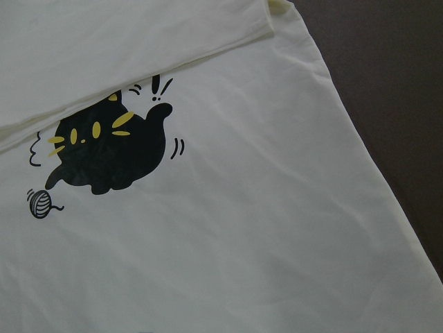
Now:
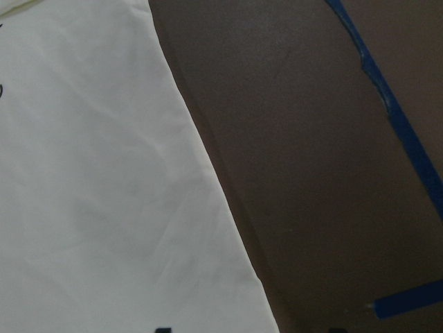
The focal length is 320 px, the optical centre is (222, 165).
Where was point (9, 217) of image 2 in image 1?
[206, 269]
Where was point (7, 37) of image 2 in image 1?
[181, 92]
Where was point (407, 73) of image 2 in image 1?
out of view
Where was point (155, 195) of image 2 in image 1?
[359, 263]
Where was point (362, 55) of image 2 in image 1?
out of view
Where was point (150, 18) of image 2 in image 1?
[333, 85]
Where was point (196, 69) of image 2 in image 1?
[388, 141]
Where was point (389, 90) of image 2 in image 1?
out of view
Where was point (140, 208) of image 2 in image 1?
[344, 274]
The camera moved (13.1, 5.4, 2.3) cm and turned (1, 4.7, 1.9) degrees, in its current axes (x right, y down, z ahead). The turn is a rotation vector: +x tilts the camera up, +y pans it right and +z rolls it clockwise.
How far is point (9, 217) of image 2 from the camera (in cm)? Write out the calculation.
Match in image 1: (206, 269)
Lens distortion: small
Without the rotation = (206, 269) rotated by (-1, -4.7, -1.9) degrees = (183, 277)
Parallax in x = 183 - 9 = 174 px
Pixels from centre = 183 - 222 = -39 px
Depth = (focal length * move right - pixels from centre * move ahead) / parallax = (320 * 13.1 - (-39) * 2.3) / 174 = (4192 - (-89.7)) / 174 = 4281.7 / 174 = 24.6 cm
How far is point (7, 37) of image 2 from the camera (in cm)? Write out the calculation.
Match in image 1: (181, 92)
Lens distortion: small
Without the rotation = (181, 92) rotated by (-1, -4.7, -1.9) degrees = (152, 99)
Parallax in x = 152 - 7 = 145 px
Pixels from centre = 152 - 222 = -70 px
Depth = (focal length * move right - pixels from centre * move ahead) / parallax = (320 * 13.1 - (-70) * 2.3) / 145 = (4192 - (-161)) / 145 = 4353 / 145 = 30.0 cm
